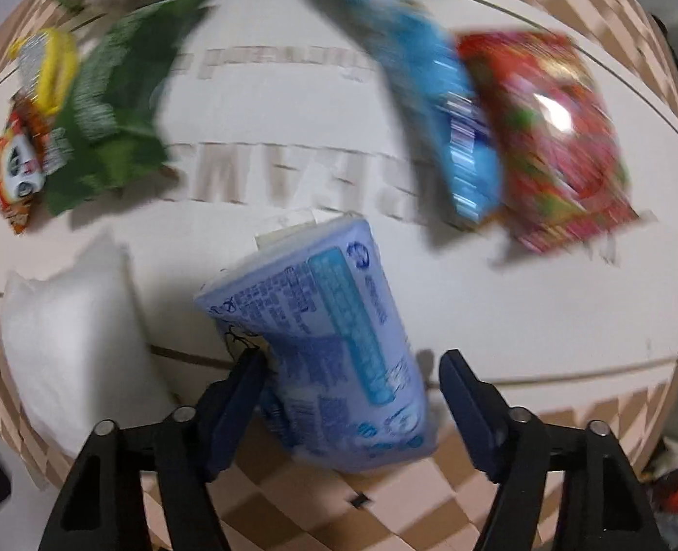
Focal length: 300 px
Is the spot at pixel (214, 473) nearer than 100mm to the camera or not?
Answer:
Yes
Is the spot at pixel (433, 111) nearer than 40mm to the camera or not?
Answer:
No
Is the spot at pixel (313, 128) nearer than 260mm to the camera or not?
Answer:
Yes
Is the spot at pixel (356, 337) nearer than 100mm to the camera or not?
Answer:
Yes
Is the spot at pixel (244, 406) nearer than 41mm to the camera or not?
Answer:
No
Is the spot at pixel (322, 424) nearer than 40mm to the camera or not?
Answer:
No
Determine whether the spot at pixel (471, 74) is located at a distance greater than 43mm from the camera.
Answer:
Yes
